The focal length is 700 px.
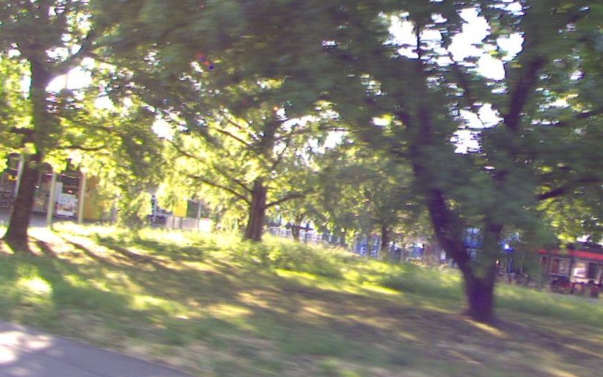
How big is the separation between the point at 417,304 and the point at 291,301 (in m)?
3.06

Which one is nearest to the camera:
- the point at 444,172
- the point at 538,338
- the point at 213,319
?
the point at 213,319

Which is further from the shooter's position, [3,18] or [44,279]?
[3,18]

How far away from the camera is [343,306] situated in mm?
12694

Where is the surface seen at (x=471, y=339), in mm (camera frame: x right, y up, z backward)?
(2513, -2150, -10034)

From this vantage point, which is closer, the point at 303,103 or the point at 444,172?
the point at 303,103

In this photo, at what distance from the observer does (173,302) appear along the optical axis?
419 inches

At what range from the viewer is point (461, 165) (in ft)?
33.2

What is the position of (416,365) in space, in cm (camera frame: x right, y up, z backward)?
(124, -183, -733)

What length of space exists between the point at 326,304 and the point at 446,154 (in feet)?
13.3

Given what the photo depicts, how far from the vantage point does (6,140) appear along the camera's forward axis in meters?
19.5

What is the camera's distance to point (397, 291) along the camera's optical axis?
1650cm

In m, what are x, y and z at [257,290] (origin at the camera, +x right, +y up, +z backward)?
(-0.85, -1.97, -14.11)

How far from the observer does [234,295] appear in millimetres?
12586

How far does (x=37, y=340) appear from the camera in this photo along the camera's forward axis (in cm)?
735

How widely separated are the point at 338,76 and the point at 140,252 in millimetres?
13383

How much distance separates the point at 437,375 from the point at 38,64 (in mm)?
13217

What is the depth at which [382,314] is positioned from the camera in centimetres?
1209

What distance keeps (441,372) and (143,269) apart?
993cm

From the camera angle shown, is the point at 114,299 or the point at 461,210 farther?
the point at 114,299

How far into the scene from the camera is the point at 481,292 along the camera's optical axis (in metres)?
11.6

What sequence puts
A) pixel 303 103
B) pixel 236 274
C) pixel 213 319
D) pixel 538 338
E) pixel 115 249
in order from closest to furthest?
1. pixel 303 103
2. pixel 213 319
3. pixel 538 338
4. pixel 236 274
5. pixel 115 249

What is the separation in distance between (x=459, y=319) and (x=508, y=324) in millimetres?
820
